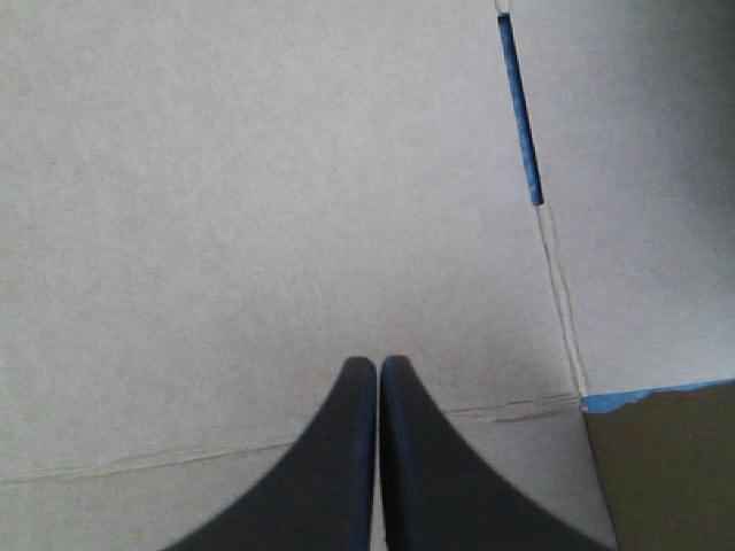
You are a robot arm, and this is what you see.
How far back from the lens is the point at (324, 172)? Use metres.
Answer:
0.192 metres
distance from camera to the point at (601, 114)? Use metres.
Answer:
0.181 metres
Distance of the point at (279, 98) from the lens? Use metres.
Answer:
0.194 metres
What's the camera's distance to the point at (142, 177)? Use metres.
Answer:
0.200 metres
distance camera the point at (602, 130)
Use metres.
Answer:
0.181 metres
Depth reading at the point at (252, 215)? Use metres.
Answer:
0.195 metres
Less than 0.26 metres between the lens and the point at (340, 198)? Reply YES or NO.
Answer:
YES
Please give distance of the point at (279, 98) from the point at (602, 130). Use metres.
Answer:
0.106 metres
